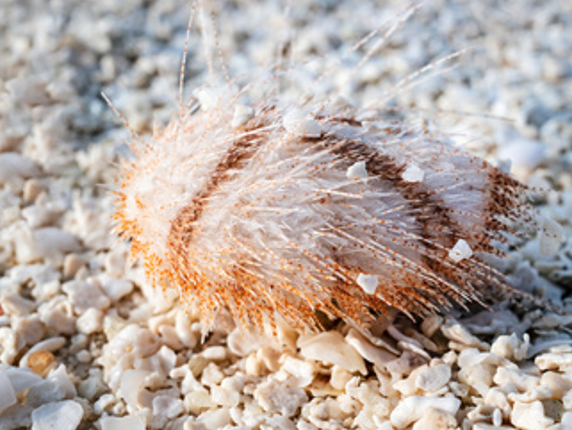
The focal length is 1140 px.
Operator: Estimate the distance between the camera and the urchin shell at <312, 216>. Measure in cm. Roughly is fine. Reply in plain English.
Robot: 15 centimetres or so.
